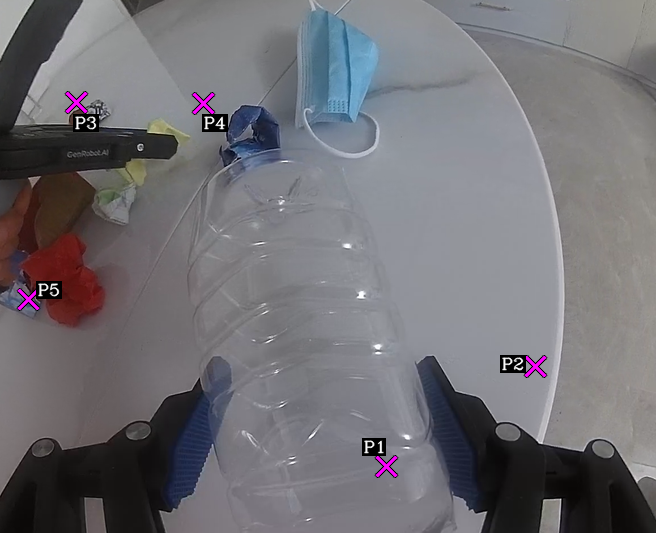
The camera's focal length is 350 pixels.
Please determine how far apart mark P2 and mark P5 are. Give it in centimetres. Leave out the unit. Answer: 36.5
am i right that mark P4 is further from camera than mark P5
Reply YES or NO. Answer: YES
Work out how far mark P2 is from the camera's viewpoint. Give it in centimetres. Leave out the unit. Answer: 13.8
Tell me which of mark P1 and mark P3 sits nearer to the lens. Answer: mark P1
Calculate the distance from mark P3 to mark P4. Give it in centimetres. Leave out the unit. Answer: 34.6
